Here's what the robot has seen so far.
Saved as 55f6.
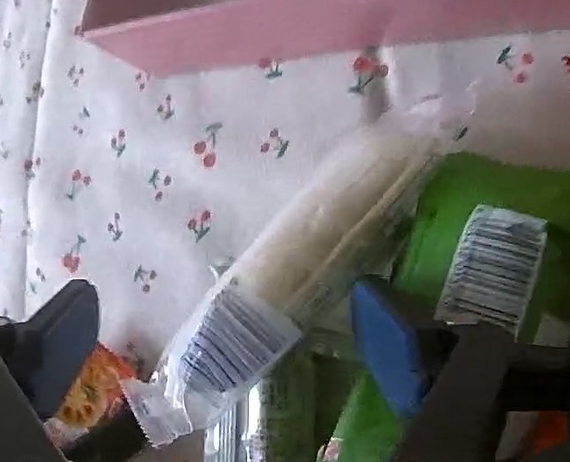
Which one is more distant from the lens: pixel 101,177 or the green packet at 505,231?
pixel 101,177

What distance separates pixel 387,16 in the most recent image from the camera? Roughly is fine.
roughly 20 cm

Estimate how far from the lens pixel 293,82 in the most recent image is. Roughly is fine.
roughly 24 cm

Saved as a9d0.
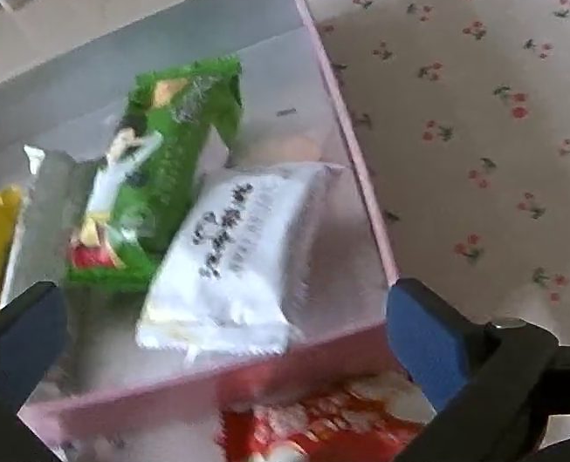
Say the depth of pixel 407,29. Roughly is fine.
roughly 31 cm

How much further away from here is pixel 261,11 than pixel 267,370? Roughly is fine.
roughly 11 cm

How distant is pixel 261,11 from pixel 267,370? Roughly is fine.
roughly 19 cm

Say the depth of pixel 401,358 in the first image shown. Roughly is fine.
roughly 10 cm

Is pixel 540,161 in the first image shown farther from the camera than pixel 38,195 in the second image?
nope

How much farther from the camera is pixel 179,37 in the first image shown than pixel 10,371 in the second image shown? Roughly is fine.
14 cm

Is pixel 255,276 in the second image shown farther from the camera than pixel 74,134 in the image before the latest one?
nope

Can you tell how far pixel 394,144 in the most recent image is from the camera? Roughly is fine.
roughly 28 cm

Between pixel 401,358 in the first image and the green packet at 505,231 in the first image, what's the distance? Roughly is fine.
roughly 6 cm

